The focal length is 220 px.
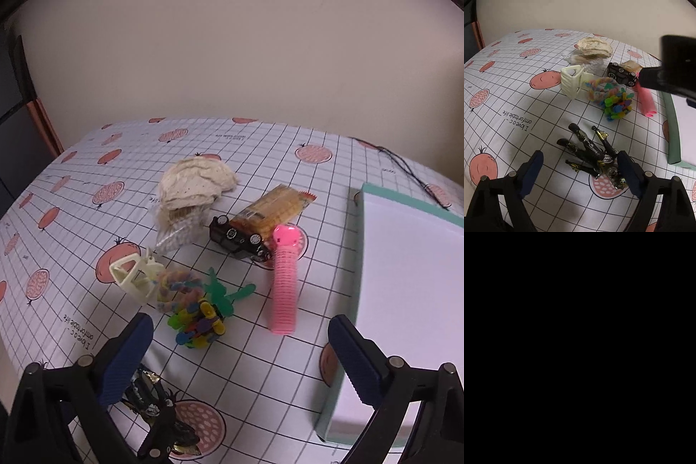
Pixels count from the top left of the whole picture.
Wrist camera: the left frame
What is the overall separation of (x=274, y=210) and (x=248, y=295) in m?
0.10

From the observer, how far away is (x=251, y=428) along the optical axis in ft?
0.41

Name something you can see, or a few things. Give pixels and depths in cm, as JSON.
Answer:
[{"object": "teal-rimmed white tray", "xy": [414, 278], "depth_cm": 18.0}]

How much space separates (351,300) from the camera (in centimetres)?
17.8

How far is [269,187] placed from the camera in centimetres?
30.4

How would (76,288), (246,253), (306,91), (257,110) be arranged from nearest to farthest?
1. (246,253)
2. (76,288)
3. (306,91)
4. (257,110)

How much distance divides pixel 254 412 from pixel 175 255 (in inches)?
7.28

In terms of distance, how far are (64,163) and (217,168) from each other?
0.63m

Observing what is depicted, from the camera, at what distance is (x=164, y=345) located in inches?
7.11

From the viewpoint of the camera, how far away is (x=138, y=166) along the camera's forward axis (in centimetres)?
40.4

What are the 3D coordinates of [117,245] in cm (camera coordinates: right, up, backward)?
(-15.6, -1.6, -27.1)

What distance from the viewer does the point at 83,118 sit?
0.86 meters

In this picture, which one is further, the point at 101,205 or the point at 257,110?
the point at 257,110

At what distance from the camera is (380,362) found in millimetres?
57

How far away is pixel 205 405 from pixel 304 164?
1.151 ft

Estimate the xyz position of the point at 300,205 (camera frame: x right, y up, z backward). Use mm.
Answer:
(82, 32, -251)

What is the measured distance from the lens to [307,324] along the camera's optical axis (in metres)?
0.18

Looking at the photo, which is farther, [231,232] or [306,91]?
[306,91]
